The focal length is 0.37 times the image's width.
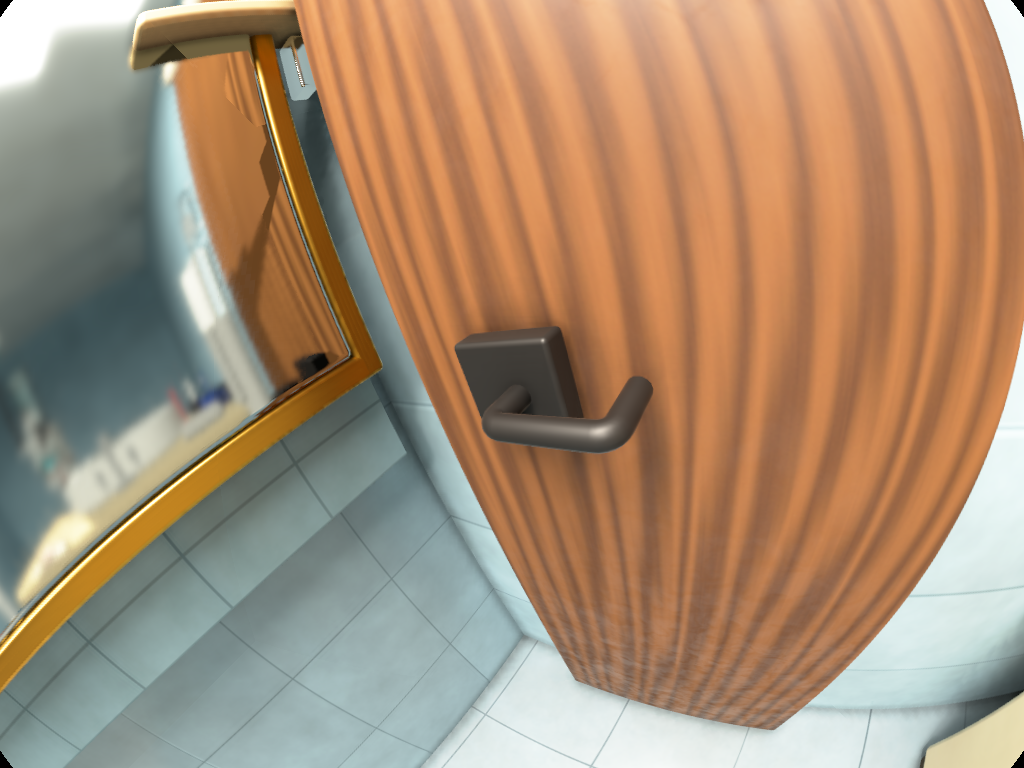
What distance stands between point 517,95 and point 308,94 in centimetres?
36.7

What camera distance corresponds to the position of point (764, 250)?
0.19 meters

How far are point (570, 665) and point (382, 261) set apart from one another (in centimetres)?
98.3

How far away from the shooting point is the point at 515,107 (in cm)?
22.3

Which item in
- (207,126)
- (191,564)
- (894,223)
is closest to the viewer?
(894,223)

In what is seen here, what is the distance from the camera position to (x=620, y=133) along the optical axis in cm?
19.9

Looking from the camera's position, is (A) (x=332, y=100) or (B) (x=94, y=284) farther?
(A) (x=332, y=100)

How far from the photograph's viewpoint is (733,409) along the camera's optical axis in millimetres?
253

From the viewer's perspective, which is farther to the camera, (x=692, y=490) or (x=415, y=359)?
(x=415, y=359)

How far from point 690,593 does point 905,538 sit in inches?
10.53

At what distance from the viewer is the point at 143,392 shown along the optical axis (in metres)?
0.23

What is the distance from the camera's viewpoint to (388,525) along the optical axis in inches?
26.65

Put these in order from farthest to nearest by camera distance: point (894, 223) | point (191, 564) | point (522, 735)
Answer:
point (522, 735)
point (191, 564)
point (894, 223)

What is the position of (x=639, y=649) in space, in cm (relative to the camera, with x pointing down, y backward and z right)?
(47.5, -53.8, 22.8)

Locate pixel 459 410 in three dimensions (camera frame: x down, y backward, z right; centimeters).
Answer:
(3.1, -44.1, -6.1)

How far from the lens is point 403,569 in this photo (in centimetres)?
69.9

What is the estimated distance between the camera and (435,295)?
365mm

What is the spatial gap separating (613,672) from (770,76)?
99.2cm

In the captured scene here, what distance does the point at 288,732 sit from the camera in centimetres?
42.5

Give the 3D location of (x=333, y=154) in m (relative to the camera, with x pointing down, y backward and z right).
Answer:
(-0.339, -0.446, -0.263)

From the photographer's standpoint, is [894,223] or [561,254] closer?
[894,223]

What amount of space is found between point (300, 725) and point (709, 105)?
1.04 metres

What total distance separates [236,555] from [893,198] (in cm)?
69.0
